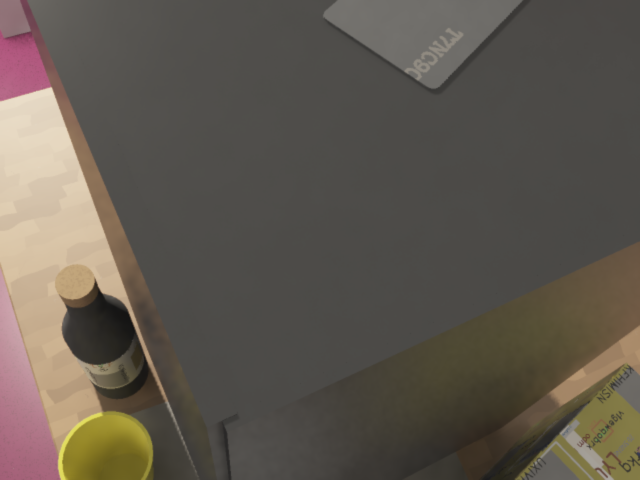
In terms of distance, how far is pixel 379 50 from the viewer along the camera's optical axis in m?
0.271

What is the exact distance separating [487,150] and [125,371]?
0.523 m

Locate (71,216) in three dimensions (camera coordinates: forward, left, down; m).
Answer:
(0.845, 0.291, -0.028)

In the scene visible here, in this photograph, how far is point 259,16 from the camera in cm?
27.5

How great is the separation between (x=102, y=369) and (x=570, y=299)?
1.622 feet

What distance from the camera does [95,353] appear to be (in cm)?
62.7

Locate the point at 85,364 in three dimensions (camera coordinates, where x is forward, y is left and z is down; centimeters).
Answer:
(65.5, 21.3, 11.3)

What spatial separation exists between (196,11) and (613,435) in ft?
1.509

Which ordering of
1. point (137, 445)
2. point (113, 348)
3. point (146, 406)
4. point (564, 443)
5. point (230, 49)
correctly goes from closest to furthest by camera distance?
point (230, 49), point (564, 443), point (113, 348), point (137, 445), point (146, 406)

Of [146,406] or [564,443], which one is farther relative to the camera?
[146,406]

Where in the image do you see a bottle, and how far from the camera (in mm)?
(101,334), 614 mm

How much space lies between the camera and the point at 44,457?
1.557 meters

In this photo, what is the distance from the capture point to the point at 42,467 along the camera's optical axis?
154.7 centimetres

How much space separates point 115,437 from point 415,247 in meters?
0.533

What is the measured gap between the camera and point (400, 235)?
236 mm

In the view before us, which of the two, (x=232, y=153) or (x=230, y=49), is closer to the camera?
(x=232, y=153)

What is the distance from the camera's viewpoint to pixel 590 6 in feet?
0.964

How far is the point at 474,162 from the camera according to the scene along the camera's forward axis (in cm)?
25.2
